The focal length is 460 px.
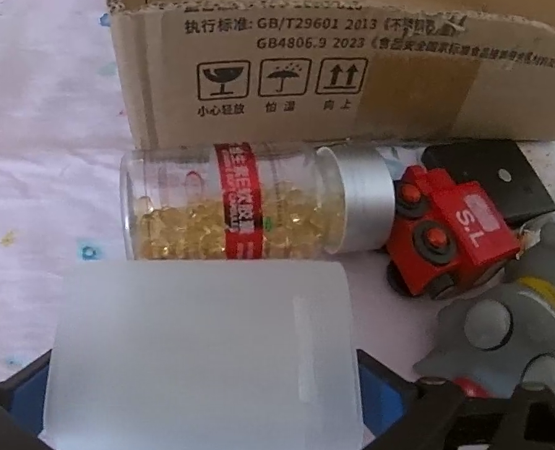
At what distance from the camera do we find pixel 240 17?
0.487 feet

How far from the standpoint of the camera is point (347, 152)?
16.2 cm

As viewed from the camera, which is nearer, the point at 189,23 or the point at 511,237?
the point at 189,23

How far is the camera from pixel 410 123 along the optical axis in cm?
21.3

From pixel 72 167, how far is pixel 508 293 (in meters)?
0.184

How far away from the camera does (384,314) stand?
6.80 inches

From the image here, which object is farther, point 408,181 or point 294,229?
point 408,181

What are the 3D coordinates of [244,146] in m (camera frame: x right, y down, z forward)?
(-0.011, -0.026, 0.152)

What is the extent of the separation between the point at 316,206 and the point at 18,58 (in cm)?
20.5

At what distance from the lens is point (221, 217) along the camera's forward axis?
0.141 meters

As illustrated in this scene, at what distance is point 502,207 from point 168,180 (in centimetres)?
15.6

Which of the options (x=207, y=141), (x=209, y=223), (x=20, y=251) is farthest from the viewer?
(x=207, y=141)

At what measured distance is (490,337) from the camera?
0.452 ft

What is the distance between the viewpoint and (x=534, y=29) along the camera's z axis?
17.2cm

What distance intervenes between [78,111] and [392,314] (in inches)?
6.85

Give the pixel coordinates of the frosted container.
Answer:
(203,362)

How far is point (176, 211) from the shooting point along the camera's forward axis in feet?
0.452

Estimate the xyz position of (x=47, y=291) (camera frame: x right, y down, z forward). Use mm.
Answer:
(-86, 25, 157)
